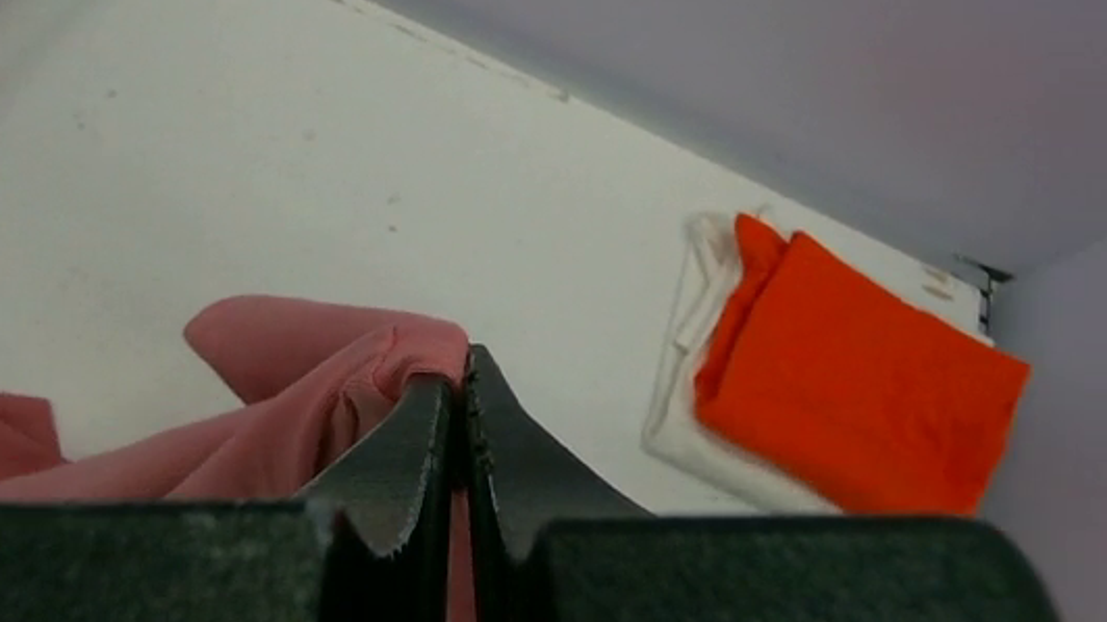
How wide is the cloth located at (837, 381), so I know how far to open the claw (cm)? 23.6
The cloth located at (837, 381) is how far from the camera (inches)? 25.5
